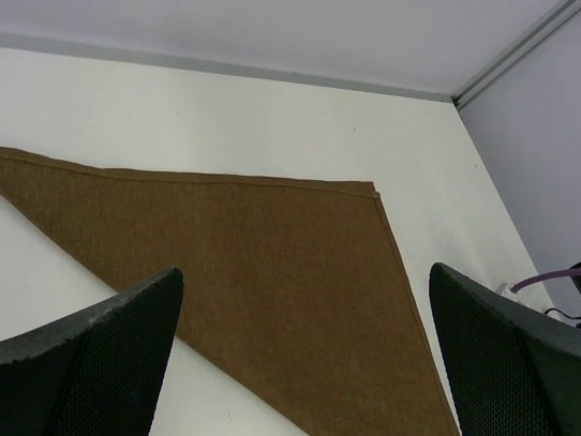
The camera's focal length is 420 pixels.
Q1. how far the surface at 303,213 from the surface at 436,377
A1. About 25.4 centimetres.

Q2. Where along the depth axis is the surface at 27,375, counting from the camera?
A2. About 6.9 centimetres.

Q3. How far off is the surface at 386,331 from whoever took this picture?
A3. About 49.0 centimetres.

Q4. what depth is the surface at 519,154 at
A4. About 77.7 centimetres.

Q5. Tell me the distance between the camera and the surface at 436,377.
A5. About 49.4 centimetres.

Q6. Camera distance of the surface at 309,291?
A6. About 46.5 centimetres.

